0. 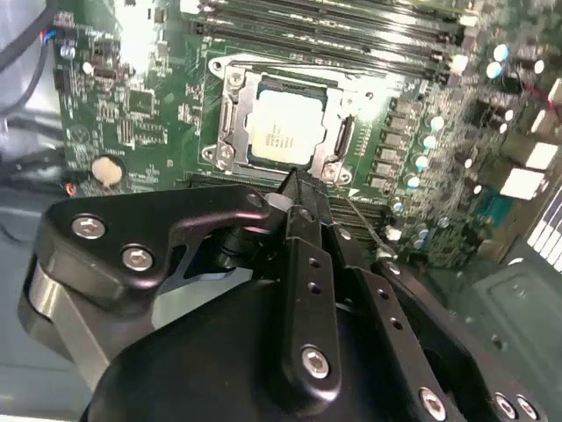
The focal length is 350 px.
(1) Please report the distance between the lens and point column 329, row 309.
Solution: approx. 80 mm
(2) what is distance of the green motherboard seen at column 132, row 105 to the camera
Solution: approx. 220 mm
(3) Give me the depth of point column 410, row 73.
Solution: approx. 208 mm
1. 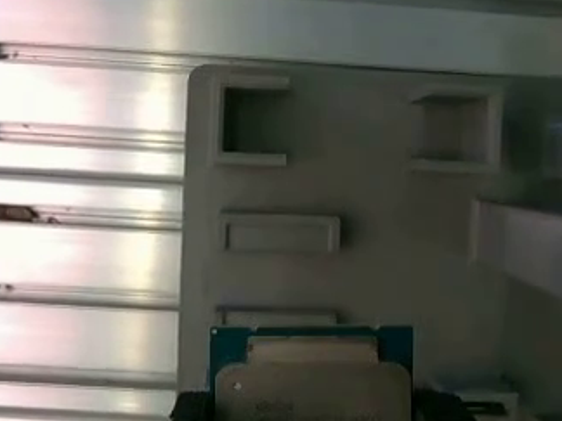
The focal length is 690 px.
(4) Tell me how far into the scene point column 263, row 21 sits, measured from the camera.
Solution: approx. 334 mm
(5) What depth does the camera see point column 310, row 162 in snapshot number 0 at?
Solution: approx. 232 mm
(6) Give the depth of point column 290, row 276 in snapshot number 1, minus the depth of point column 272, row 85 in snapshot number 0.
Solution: 128 mm
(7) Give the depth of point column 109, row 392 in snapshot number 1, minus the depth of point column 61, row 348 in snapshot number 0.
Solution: 269 mm
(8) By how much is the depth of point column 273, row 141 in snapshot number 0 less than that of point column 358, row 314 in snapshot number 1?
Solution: 120 mm
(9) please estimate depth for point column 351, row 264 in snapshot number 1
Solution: approx. 340 mm
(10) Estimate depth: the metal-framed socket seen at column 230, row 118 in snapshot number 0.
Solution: approx. 217 mm
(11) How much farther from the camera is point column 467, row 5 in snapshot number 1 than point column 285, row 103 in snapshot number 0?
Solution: 130 mm
